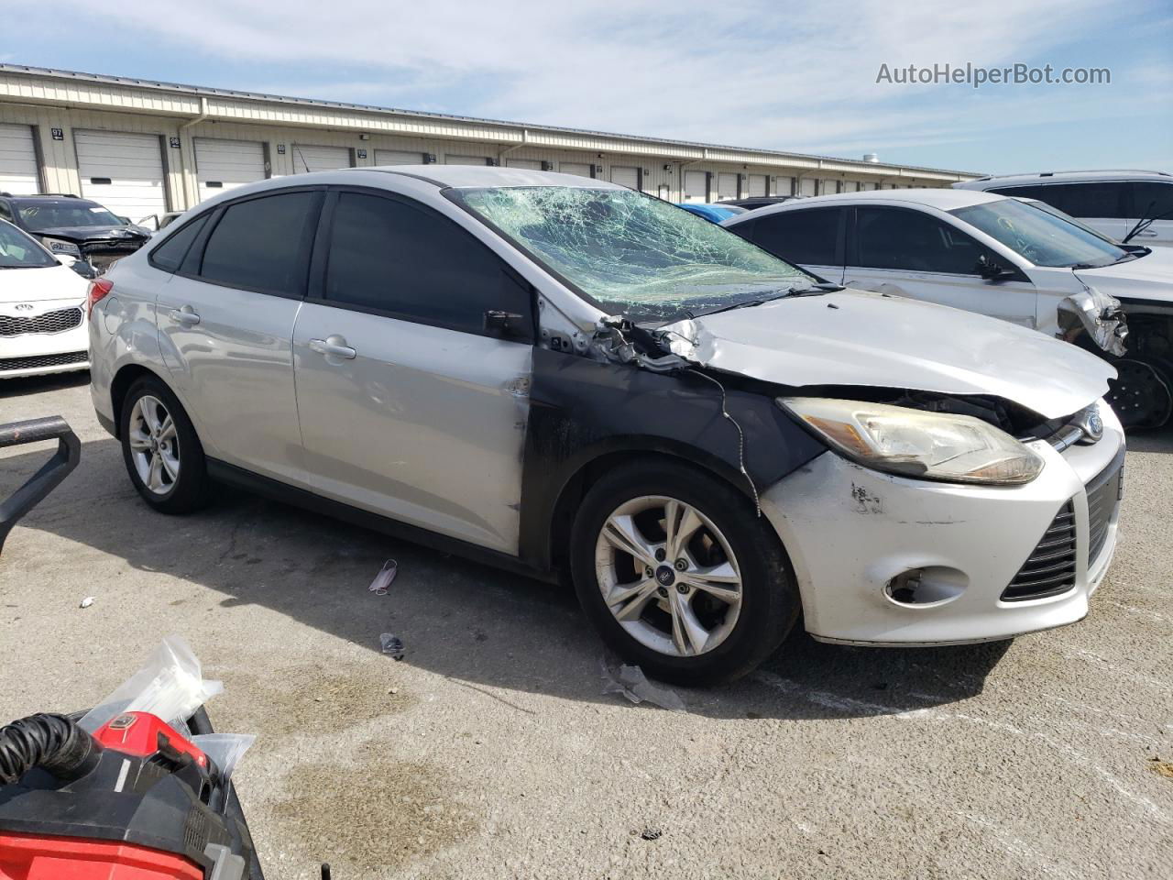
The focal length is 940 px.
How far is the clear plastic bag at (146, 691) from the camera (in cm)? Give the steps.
Opposite edges: (89, 731), (184, 642)
True span: about 26.2 cm
Span in the image = sqrt((184 - 89)^2 + (731 - 642)^2) = 130 px
Depth = focal length * true span / span in the image = 940 * 26.2 / 130 = 189.4 cm
